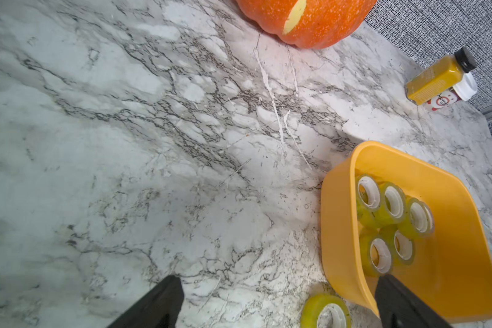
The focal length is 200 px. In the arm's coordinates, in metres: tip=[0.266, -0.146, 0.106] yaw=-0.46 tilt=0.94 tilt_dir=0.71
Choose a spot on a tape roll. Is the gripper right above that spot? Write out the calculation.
Tape roll: at (325, 308)
Spot straight below the gripper: (222, 270)
Error right in the image ~ 0.095 m
Error up in the image ~ -0.033 m
Image right, in the arm's axes = (cos(yaw), sin(yaw)) = (cos(-0.46), sin(-0.46)) = (0.896, -0.444)
Image up, in the arm's axes = (-sin(yaw), cos(yaw)) = (0.444, 0.896)
Move = error right * image right + error up * image up = 0.095 * (0.896, -0.444) + (-0.033) * (0.444, 0.896) = (0.070, -0.072) m
New position = tip + move = (0.266, -0.146) + (0.070, -0.072) = (0.336, -0.218) m
Length of the move = sqrt(0.070**2 + (-0.072)**2) = 0.100 m
Lined up (within 0.02 m)? 0.100 >= 0.02, so no
